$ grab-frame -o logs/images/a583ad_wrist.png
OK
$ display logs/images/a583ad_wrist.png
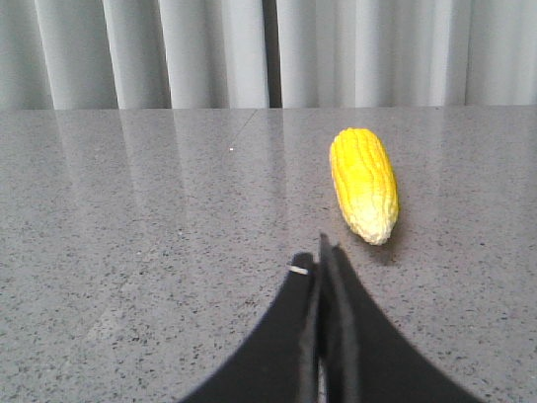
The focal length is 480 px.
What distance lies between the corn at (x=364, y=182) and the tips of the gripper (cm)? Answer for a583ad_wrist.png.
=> ~24.1 centimetres
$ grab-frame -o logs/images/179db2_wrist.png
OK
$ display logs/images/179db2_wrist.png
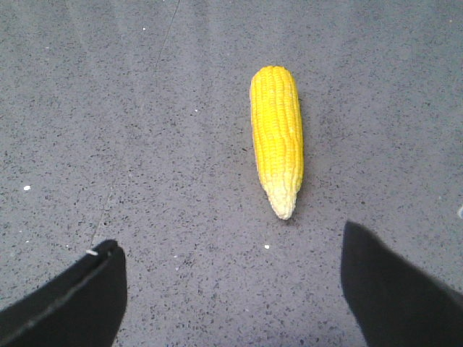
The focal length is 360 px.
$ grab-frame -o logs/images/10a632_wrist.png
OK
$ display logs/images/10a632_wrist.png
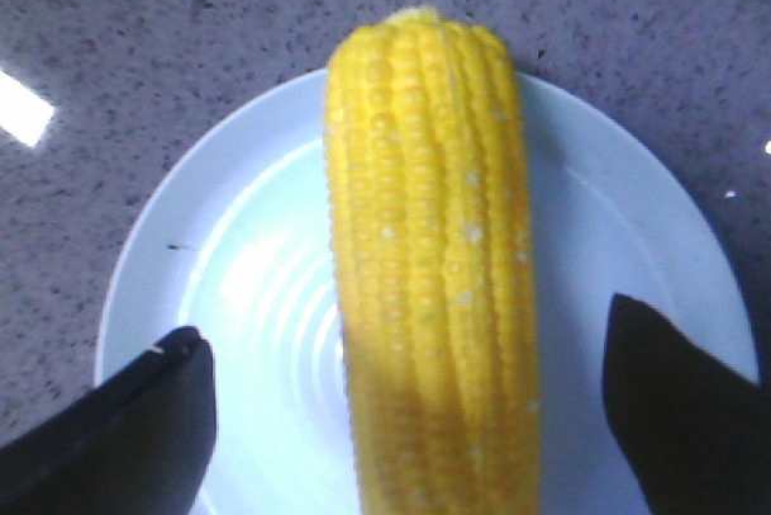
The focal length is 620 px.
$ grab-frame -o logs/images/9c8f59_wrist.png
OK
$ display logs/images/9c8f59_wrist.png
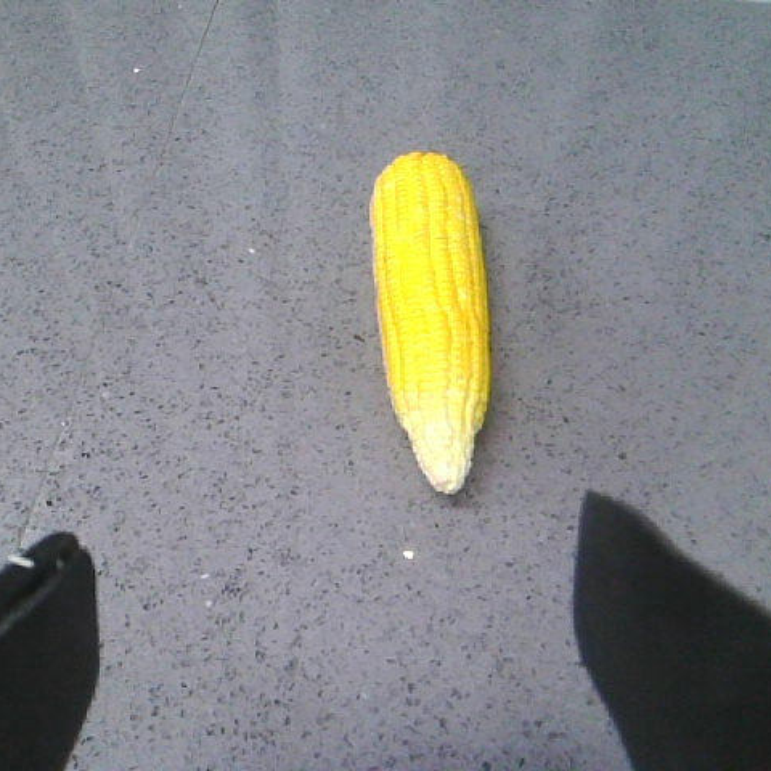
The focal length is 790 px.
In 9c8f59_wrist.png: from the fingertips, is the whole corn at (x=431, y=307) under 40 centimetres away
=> yep
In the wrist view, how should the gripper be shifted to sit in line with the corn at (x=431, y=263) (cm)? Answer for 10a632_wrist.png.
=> 0.4 centimetres right and 0.7 centimetres up
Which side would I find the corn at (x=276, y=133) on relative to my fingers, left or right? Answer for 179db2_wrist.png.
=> right
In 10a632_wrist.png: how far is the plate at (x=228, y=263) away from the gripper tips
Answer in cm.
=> ~10.6 centimetres
